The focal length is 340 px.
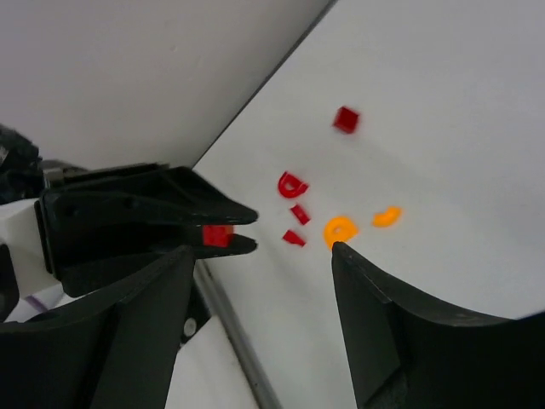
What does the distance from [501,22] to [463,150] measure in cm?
19.8

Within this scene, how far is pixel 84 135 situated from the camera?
68.3cm

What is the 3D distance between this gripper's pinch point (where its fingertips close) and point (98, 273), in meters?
0.125

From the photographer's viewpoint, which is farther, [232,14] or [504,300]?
[232,14]

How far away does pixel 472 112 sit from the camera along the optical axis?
0.437m

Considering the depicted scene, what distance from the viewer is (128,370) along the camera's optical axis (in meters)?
0.083

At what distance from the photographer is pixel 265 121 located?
0.682 metres

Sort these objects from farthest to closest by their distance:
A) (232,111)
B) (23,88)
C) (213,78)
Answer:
(232,111)
(213,78)
(23,88)

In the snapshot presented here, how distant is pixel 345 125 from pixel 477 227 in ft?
0.790

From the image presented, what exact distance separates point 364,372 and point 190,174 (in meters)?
0.200

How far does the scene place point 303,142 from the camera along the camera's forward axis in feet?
1.958

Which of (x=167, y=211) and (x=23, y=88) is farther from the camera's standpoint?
(x=23, y=88)

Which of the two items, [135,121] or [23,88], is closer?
[23,88]

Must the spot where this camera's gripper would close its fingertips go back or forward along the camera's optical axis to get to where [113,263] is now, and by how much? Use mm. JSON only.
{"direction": "forward", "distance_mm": 65}

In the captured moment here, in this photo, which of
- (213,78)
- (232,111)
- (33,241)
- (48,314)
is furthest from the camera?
(232,111)

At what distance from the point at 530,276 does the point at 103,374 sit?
0.403 meters

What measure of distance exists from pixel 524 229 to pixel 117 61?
69.9cm

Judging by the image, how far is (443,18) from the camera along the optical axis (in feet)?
1.697

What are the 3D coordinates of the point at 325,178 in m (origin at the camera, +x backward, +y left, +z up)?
(-0.540, -0.082, 0.045)

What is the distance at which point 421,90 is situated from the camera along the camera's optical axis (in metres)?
0.494

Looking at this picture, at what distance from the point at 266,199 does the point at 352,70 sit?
0.274m

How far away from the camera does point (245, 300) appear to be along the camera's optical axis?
1.786 ft

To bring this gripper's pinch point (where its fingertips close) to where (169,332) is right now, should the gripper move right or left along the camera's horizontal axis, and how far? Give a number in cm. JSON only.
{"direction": "left", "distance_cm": 3.1}

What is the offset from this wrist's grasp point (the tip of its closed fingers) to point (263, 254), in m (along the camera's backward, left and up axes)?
(-0.409, 0.012, -0.059)

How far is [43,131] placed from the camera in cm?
63.8

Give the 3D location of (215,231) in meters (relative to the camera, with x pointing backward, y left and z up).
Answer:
(-0.225, 0.039, -0.016)

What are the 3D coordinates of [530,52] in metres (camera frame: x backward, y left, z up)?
(-0.421, -0.324, 0.195)
